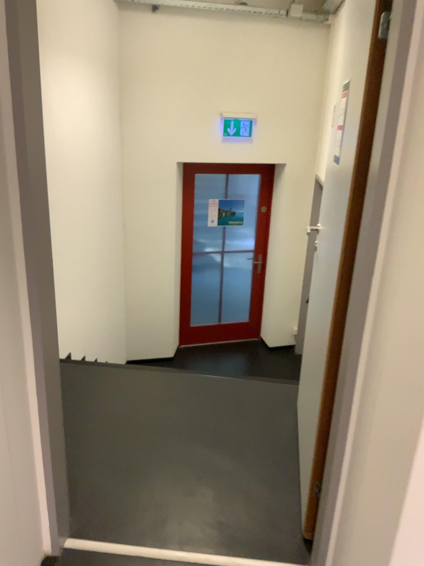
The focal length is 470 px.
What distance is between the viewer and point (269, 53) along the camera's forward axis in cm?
441

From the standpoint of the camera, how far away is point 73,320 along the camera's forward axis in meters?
3.62

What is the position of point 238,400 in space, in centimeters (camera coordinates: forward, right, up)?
(268, 15, -70)

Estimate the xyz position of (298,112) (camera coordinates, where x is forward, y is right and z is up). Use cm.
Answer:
(467, 86, 162)

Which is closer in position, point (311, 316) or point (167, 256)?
point (311, 316)

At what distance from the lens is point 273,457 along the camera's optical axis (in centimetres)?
222

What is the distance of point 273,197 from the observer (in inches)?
196

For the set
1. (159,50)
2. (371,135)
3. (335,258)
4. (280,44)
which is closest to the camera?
(371,135)

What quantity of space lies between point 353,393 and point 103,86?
329cm

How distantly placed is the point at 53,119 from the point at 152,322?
8.38 ft

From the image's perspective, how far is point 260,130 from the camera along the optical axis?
4637 mm

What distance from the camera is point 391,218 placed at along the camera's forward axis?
1.14 metres

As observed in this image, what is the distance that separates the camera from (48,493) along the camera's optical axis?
1.63 metres

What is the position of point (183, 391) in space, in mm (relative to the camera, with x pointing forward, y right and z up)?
(2740, -161, -662)

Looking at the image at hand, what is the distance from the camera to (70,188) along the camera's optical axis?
3314mm

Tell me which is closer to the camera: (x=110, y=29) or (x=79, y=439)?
(x=79, y=439)

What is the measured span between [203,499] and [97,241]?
2.40m

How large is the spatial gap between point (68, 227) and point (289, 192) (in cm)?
249

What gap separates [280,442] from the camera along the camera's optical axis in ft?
7.66

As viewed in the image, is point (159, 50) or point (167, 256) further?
point (167, 256)

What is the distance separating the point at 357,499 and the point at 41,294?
41.9 inches

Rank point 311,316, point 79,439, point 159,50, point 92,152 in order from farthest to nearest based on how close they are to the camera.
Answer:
point 159,50, point 92,152, point 79,439, point 311,316

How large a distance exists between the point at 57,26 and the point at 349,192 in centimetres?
213
